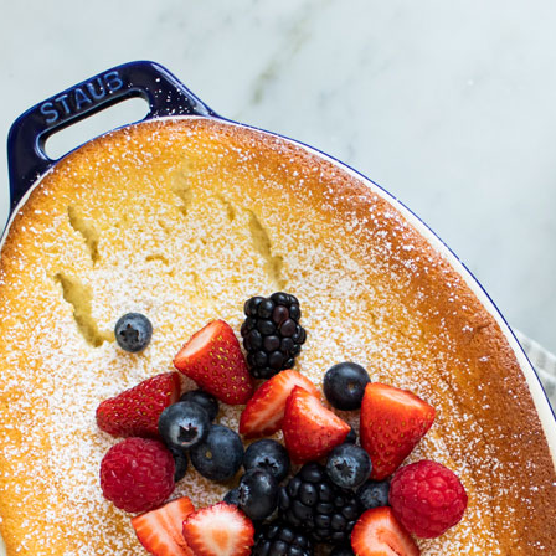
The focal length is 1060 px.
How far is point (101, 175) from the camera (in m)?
0.348
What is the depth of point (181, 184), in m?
0.348
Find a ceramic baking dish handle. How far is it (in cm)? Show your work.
Pixel: (85, 106)
Endpoints: (8, 154), (173, 76)
Size in the image = √((173 − 8)² + (154 − 76)²) = 183 px
Real size ≈ 6.1 cm
Depth = focal length × real size ÷ size in the image = 1060 × 6.1 ÷ 183 = 35.3 cm
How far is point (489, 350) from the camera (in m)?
0.328
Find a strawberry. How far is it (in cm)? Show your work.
Pixel: (391, 427)
Endpoints: (379, 479), (401, 390)
Size in the image = √((401 − 379)² + (479 − 390)²) = 92 px
Real size ≈ 2.8 cm
Depth = focal length × real size ÷ size in the image = 1060 × 2.8 ÷ 92 = 32.3 cm
